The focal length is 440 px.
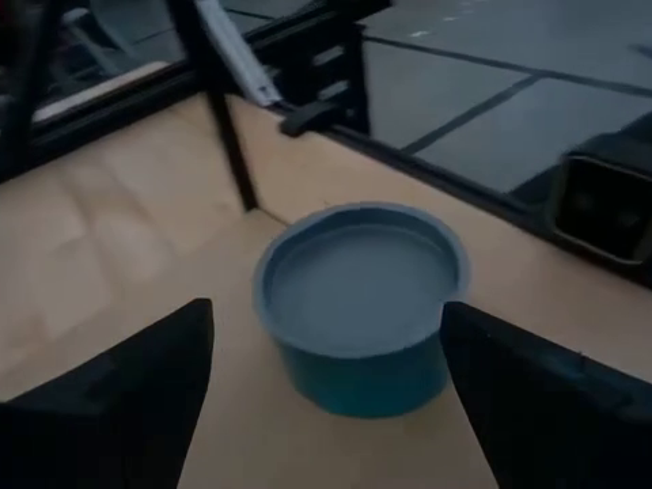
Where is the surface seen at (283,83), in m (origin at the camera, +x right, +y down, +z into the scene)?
(-0.055, -0.203, 0.553)

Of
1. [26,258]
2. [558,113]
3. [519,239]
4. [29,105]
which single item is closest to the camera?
[519,239]

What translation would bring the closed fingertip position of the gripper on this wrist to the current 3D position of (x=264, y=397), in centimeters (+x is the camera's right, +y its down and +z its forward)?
(-3.1, 4.8, 8.4)

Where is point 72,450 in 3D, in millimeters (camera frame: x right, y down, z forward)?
(-28, 23, 46)

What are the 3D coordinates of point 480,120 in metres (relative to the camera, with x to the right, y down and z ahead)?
(0.551, -0.447, 1.620)

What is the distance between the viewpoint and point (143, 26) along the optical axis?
3262mm

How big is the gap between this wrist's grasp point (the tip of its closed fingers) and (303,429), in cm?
9.0

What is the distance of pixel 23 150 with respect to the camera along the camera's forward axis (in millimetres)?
419

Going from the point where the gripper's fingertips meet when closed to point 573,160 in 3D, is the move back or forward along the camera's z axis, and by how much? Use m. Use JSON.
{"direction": "forward", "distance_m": 0.096}

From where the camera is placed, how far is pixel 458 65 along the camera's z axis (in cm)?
200.5

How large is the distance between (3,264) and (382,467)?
0.31m

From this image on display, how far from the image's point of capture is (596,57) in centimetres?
181.1

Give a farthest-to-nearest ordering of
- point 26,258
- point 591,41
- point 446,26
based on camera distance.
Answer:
point 446,26
point 591,41
point 26,258

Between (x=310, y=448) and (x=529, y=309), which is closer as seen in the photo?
(x=310, y=448)

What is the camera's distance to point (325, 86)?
0.60 meters

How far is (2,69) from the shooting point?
2328 mm

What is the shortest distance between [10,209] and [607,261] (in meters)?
0.45

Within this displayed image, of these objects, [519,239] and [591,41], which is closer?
[519,239]

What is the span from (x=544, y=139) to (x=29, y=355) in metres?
1.55

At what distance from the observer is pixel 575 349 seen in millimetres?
197

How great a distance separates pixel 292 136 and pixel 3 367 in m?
0.27

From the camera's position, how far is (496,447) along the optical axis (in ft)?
0.29

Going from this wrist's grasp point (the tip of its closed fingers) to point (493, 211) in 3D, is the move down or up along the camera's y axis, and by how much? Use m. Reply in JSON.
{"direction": "up", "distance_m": 0.040}

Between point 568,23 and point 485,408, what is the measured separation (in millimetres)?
2558

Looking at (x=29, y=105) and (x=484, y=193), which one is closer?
(x=484, y=193)

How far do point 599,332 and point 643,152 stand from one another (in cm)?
7.9

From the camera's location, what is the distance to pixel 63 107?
486 millimetres
